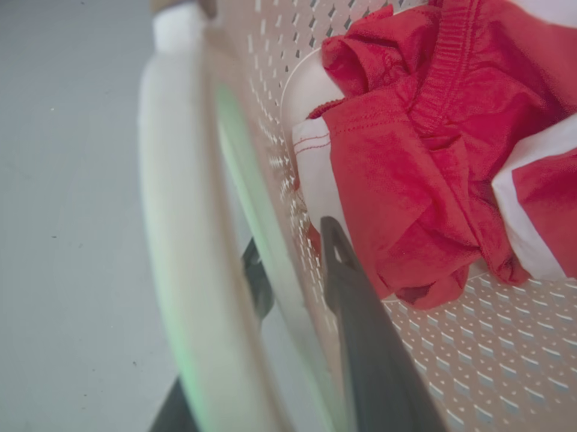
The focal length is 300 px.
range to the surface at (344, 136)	6.4 inches
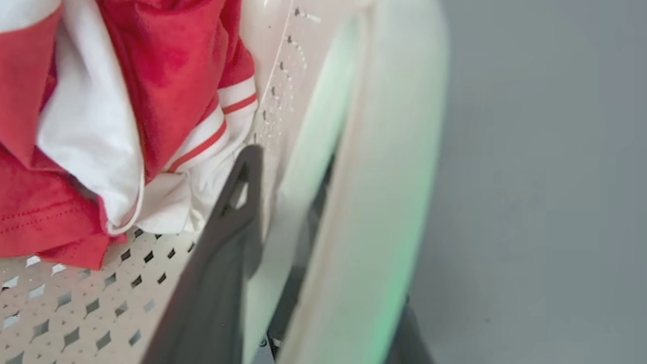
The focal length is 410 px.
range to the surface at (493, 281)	18.2 inches
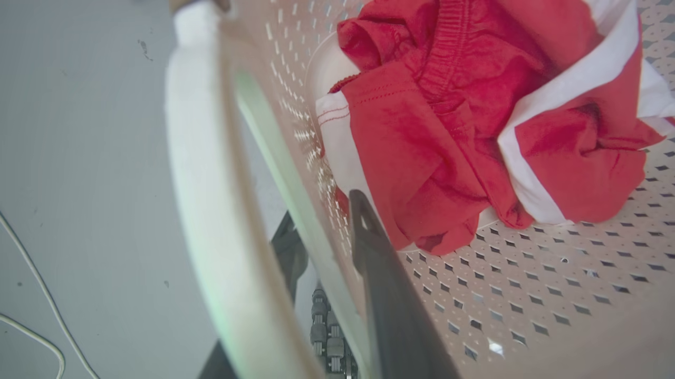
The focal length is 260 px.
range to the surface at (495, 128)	7.2 inches
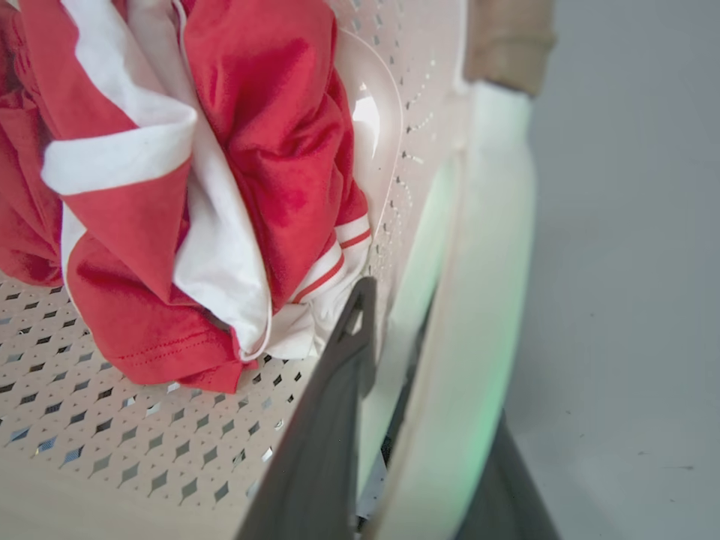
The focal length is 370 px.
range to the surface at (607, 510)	14.4 inches
